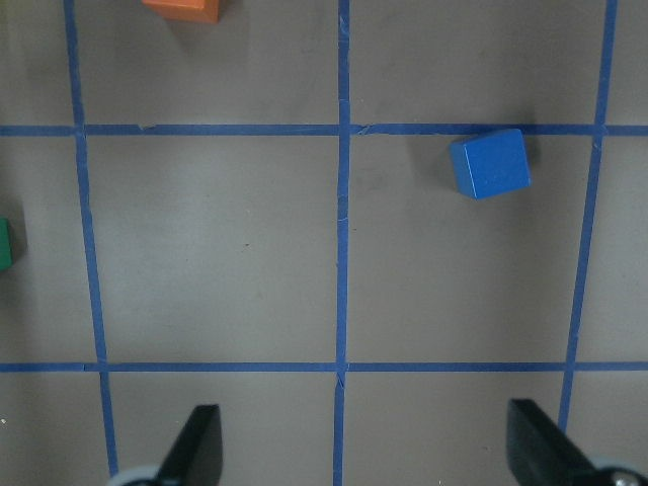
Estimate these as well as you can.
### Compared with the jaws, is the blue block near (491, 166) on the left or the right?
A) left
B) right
B

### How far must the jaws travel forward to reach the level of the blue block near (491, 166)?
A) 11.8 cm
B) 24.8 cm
B

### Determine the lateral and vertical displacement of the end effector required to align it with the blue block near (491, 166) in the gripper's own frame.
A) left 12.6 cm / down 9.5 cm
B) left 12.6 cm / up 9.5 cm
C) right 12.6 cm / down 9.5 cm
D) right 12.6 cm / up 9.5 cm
D

